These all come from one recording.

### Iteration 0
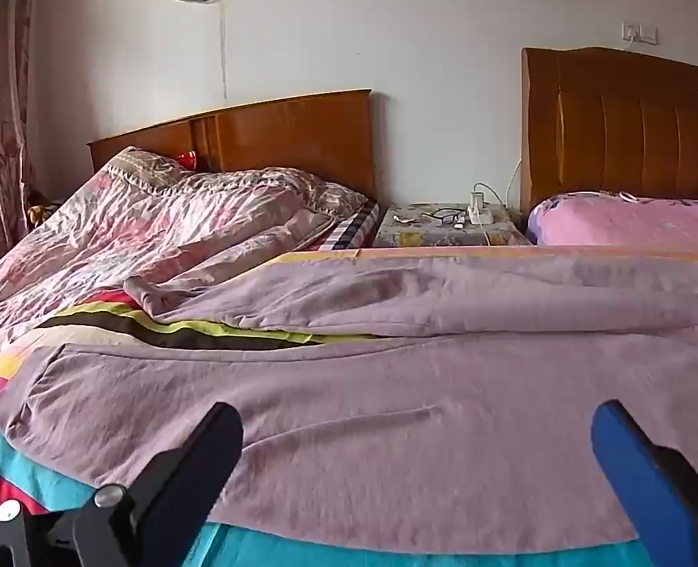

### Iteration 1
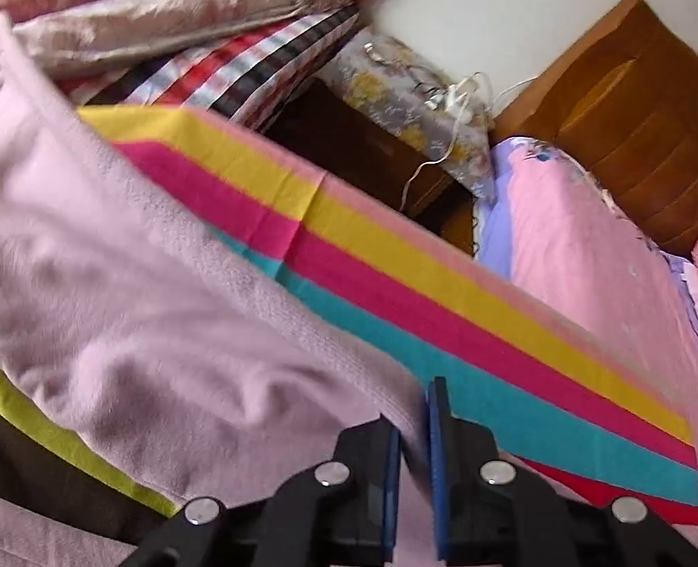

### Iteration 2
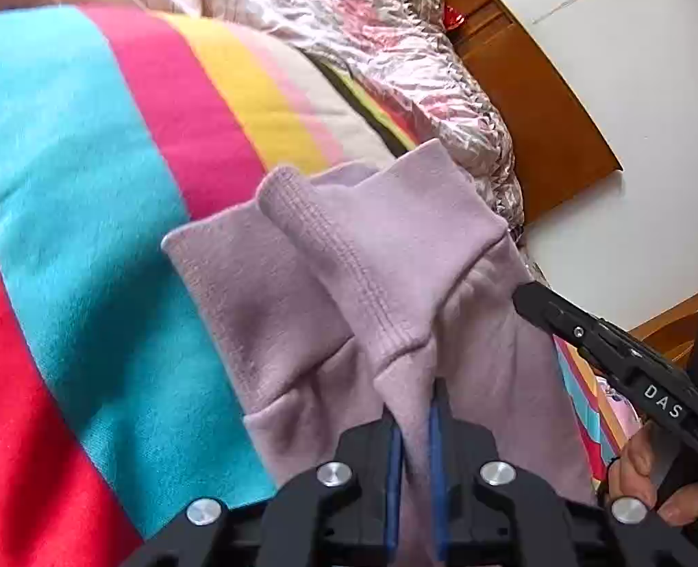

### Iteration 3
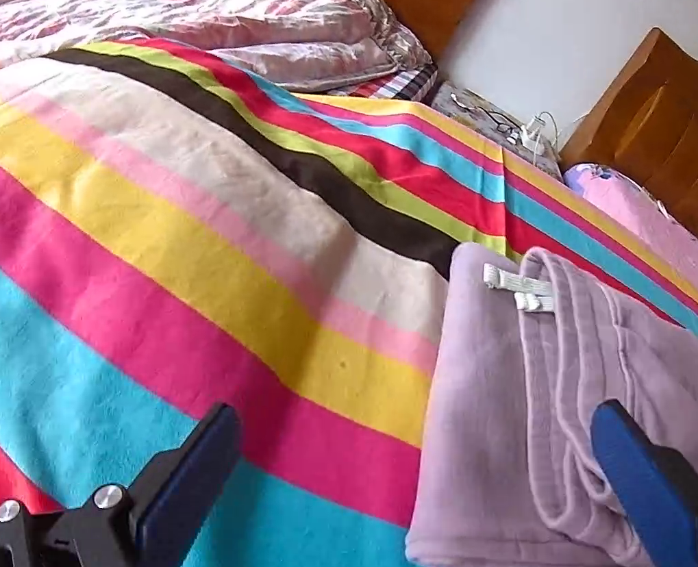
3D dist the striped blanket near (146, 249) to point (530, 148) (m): 1.36
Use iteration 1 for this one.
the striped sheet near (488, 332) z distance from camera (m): 0.37
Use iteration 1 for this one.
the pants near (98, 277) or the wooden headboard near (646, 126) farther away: wooden headboard
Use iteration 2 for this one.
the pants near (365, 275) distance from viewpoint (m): 0.14
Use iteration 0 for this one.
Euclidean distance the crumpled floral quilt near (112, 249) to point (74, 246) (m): 0.20
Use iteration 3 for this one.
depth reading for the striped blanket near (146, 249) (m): 0.20
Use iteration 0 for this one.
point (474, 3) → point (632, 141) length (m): 0.86
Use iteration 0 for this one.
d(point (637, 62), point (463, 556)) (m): 1.87
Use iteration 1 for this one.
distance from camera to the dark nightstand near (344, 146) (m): 1.12
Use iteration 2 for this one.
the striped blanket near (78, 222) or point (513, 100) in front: striped blanket near (78, 222)
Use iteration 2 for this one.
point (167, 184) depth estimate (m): 0.13
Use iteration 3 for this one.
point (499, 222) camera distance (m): 0.38
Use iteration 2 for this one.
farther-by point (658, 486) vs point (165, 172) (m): 0.04
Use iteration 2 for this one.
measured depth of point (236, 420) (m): 0.12
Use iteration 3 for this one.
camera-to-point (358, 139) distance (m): 0.39
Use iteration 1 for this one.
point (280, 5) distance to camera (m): 0.88
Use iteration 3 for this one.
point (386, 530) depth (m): 0.16
